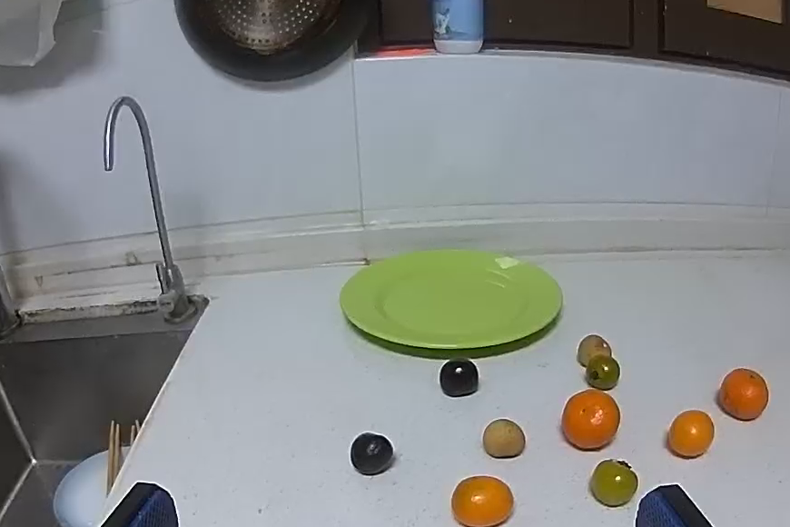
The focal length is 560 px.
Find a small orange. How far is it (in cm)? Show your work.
Location: (592, 416)
Edge pixels: (590, 389), (590, 450)
Size in pixels = 450 − 389 = 61 px
Real size ≈ 4.1 cm
Distance = focal length × real size / size in pixels = 560 × 4.1 / 61 = 37.6 cm
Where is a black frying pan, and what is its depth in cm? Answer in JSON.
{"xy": [279, 10], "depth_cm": 50.9}
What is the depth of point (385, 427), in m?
0.40
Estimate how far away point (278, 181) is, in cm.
64.3
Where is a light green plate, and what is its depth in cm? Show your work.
Location: (450, 301)
Edge pixels: (340, 300), (561, 300)
Size in pixels = 561 − 340 = 221 px
Real size ≈ 21.7 cm
Distance = focal length × real size / size in pixels = 560 × 21.7 / 221 = 55.0 cm
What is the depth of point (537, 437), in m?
0.38
